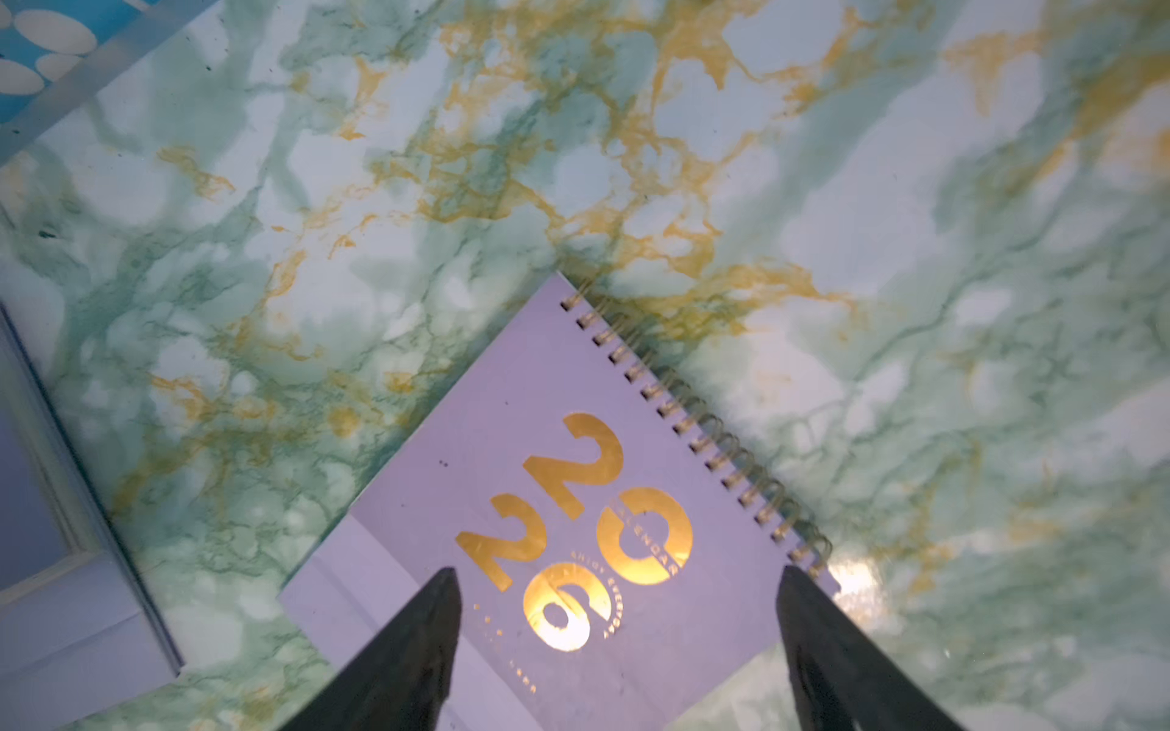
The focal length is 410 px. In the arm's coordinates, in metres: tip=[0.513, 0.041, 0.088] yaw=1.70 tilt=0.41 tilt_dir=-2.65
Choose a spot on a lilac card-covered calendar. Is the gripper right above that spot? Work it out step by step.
Lilac card-covered calendar: pixel (570, 480)
Going straight down, the gripper lands at: (635, 484)
Error right in the picture ≈ -0.026 m
Error up in the picture ≈ -0.001 m
Picture right, in the arm's axes = (cos(yaw), sin(yaw)) = (cos(1.70), sin(1.70)) = (-0.129, 0.992)
Picture up, in the arm's axes = (-sin(yaw), cos(yaw)) = (-0.992, -0.129)
Move = error right * picture right + error up * picture up = -0.026 * (-0.129, 0.992) + (-0.001) * (-0.992, -0.129) = (0.004, -0.026) m
New position = tip + move = (0.513, 0.041) + (0.004, -0.026) = (0.517, 0.015) m
Length of the move = sqrt(0.004^2 + (-0.026)^2) = 0.026 m
Lined up (within 0.02 m)? 0.026 >= 0.02, so no
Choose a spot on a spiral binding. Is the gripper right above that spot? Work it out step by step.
Spiral binding: pixel (749, 473)
Going straight down, the gripper lands at: (635, 484)
Error right in the picture ≈ 0.044 m
Error up in the picture ≈ 0.004 m
Picture right, in the arm's axes = (cos(yaw), sin(yaw)) = (cos(1.70), sin(1.70)) = (-0.129, 0.992)
Picture up, in the arm's axes = (-sin(yaw), cos(yaw)) = (-0.992, -0.129)
Move = error right * picture right + error up * picture up = 0.044 * (-0.129, 0.992) + 0.004 * (-0.992, -0.129) = (-0.010, 0.043) m
New position = tip + move = (0.513, 0.041) + (-0.010, 0.043) = (0.503, 0.084) m
Length of the move = sqrt((-0.010)^2 + 0.043^2) = 0.044 m
Lined up (within 0.02 m)? 0.044 >= 0.02, so no
